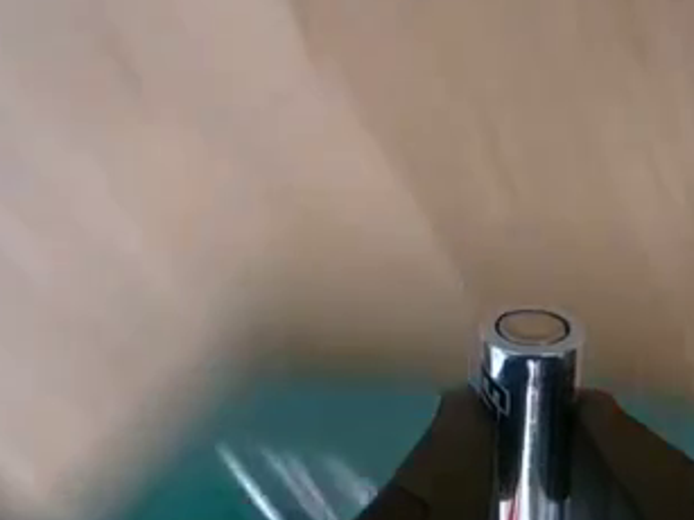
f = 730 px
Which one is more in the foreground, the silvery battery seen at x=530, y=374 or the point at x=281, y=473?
The silvery battery seen at x=530, y=374
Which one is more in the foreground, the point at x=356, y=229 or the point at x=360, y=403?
The point at x=356, y=229
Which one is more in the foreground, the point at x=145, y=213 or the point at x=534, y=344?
The point at x=534, y=344
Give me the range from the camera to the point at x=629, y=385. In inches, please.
7.5 inches
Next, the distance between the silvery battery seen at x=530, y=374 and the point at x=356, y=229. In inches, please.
4.2 inches
